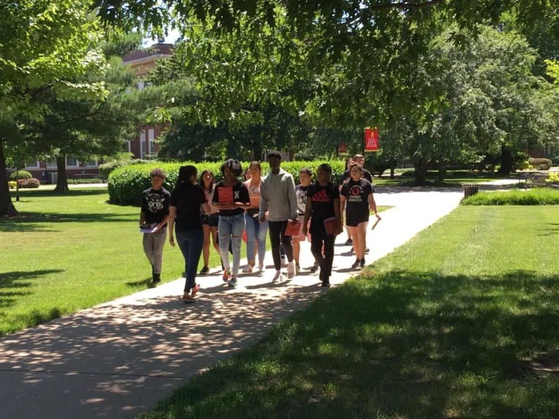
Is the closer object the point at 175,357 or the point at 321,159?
the point at 175,357

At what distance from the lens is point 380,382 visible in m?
4.66

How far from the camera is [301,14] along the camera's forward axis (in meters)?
6.93

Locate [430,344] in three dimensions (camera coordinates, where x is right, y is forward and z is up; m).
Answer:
(1.32, 5.66, -1.17)

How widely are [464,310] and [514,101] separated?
33640 millimetres

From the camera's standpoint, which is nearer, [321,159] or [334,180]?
[334,180]

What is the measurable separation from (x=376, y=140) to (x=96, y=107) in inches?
419

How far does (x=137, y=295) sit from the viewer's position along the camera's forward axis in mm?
8891

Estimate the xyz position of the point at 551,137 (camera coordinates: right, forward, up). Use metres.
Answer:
(16.09, 38.38, 4.24)

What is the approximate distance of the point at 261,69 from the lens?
1027cm

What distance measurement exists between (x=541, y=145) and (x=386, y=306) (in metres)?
35.4

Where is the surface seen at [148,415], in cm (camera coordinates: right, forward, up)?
(-84, 415, -132)

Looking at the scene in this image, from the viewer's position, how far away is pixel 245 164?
33.8m

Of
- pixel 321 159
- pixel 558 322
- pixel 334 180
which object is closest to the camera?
pixel 558 322

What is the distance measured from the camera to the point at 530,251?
1214 cm

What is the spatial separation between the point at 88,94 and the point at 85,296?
21.7ft

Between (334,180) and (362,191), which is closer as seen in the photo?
(362,191)

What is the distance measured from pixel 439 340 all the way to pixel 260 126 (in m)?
43.6

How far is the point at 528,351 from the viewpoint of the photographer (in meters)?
5.38

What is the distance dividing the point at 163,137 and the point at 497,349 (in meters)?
49.6

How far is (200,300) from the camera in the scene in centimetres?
840

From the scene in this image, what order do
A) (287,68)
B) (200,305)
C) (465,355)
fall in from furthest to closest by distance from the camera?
1. (287,68)
2. (200,305)
3. (465,355)

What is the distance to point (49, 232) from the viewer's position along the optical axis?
19.8m
